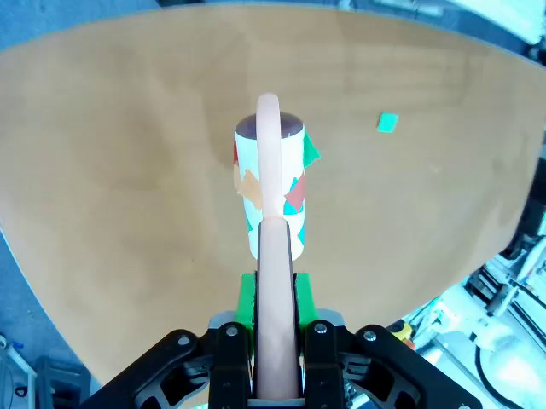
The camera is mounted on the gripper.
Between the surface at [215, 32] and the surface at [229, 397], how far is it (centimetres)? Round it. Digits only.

26

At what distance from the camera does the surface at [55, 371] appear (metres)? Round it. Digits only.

1.23

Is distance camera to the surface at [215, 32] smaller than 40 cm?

Yes

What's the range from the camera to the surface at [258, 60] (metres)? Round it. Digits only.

0.26

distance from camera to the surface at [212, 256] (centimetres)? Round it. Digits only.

34

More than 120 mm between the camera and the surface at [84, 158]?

Yes

